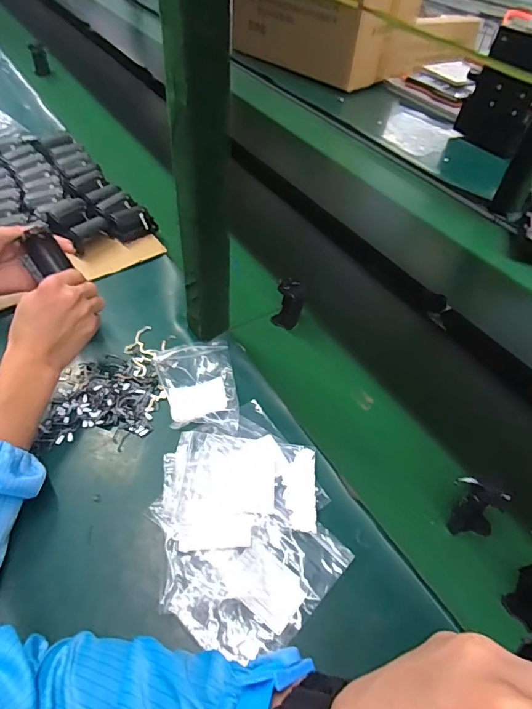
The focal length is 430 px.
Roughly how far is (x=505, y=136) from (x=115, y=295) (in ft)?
3.452

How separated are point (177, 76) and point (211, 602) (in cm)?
45.5

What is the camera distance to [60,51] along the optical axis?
155.7cm

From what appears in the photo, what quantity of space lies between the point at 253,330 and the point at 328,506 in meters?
0.267

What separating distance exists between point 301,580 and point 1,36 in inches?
69.54

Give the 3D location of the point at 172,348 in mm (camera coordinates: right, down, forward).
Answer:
(-126, -9, 583)

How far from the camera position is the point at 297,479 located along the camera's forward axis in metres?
0.465

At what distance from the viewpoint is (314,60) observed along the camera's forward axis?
1.336 meters

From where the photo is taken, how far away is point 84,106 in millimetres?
1160

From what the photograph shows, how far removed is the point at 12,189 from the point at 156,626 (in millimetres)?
729

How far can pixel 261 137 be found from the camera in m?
1.277

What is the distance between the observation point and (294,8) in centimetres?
129.9

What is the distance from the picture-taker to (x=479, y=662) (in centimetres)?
16.6

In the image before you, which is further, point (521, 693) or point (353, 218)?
point (353, 218)

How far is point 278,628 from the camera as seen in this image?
37.9 cm

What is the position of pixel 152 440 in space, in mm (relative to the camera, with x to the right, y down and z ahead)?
(-130, 98, 493)

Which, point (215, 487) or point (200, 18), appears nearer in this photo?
point (200, 18)

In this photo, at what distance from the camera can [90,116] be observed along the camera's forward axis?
112.9cm

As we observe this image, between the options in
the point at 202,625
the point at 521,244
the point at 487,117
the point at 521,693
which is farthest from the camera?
the point at 487,117

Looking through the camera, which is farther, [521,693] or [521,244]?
[521,244]

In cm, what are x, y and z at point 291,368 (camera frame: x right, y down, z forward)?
(3.5, 2.0, 58.7)

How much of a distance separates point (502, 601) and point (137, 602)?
347 mm

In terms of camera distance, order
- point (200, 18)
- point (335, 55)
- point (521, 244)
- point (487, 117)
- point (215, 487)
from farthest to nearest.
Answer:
point (335, 55)
point (487, 117)
point (521, 244)
point (215, 487)
point (200, 18)
